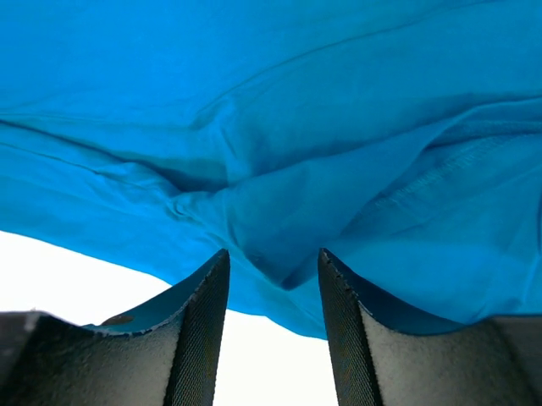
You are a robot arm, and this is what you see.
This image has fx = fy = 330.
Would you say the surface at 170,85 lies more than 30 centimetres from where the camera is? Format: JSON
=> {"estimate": false}
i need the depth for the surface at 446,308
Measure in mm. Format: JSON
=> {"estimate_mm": 179}
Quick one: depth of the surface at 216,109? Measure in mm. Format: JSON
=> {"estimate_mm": 171}
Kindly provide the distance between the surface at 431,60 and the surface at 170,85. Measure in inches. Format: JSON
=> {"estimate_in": 5.0}
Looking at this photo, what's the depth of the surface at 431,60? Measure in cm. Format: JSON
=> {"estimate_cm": 13.2}
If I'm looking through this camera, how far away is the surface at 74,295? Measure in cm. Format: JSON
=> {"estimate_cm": 30.9}
